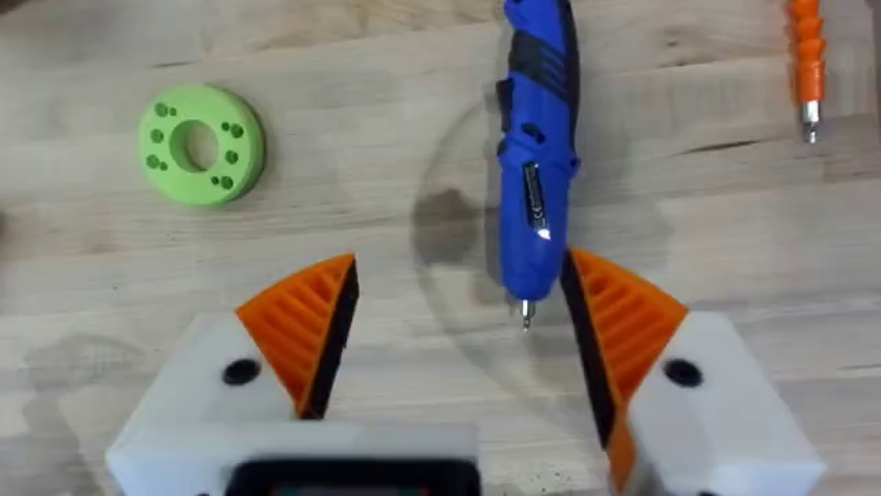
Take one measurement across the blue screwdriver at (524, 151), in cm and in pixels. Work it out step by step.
Actual size ~ 5.1 cm
Endpoints: (497, 151), (574, 151)
Size in the image = 574 - 497 = 77 px
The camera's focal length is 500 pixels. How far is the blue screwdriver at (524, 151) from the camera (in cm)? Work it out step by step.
Distance = focal length * actual size / size in the image = 500 * 5.1 / 77 = 33.1 cm
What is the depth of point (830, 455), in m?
0.395
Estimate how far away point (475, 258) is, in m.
0.387
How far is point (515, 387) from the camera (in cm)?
40.2
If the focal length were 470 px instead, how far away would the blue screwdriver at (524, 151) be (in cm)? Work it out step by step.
Distance = focal length * actual size / size in the image = 470 * 5.1 / 77 = 31.1 cm
